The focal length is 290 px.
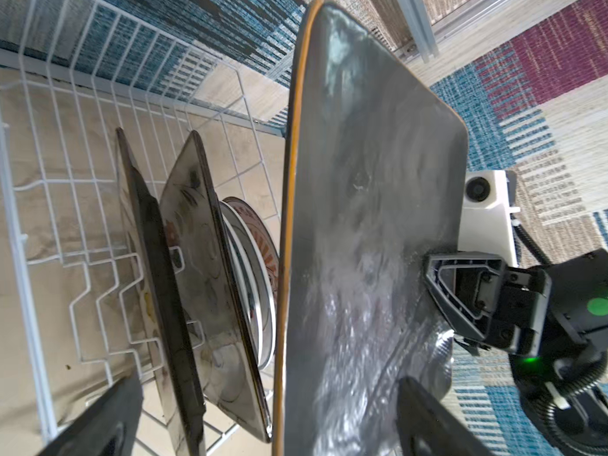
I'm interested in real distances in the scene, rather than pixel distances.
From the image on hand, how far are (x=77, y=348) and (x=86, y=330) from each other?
1.9 cm

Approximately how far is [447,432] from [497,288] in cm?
21.3

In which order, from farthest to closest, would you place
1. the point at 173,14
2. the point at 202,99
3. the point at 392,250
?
1. the point at 202,99
2. the point at 173,14
3. the point at 392,250

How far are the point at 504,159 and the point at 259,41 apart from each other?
52.1cm

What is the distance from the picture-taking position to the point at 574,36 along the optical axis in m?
0.58

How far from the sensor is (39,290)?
10.44 inches

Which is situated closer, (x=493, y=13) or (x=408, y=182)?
(x=408, y=182)

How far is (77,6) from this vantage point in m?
0.31

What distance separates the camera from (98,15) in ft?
1.09

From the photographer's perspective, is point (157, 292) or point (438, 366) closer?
point (157, 292)

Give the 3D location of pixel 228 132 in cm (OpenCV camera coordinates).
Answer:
(-16.4, -19.1, 60.9)

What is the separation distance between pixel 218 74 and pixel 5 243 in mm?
411

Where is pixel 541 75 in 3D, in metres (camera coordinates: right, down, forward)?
(0.433, -0.264, 0.601)

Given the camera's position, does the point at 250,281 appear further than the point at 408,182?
Yes

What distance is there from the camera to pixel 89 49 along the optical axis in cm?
36.0

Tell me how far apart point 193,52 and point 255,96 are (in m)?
0.20

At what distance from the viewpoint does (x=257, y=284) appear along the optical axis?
27.8 cm

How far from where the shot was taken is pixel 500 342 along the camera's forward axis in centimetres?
24.6

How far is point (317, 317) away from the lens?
12.6 cm

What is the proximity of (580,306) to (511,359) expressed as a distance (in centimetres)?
8.0

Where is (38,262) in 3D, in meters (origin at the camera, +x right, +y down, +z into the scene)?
(-0.272, 0.034, 0.268)

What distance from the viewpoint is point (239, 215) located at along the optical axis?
309mm

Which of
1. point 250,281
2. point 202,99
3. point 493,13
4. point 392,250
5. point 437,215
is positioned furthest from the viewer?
point 493,13
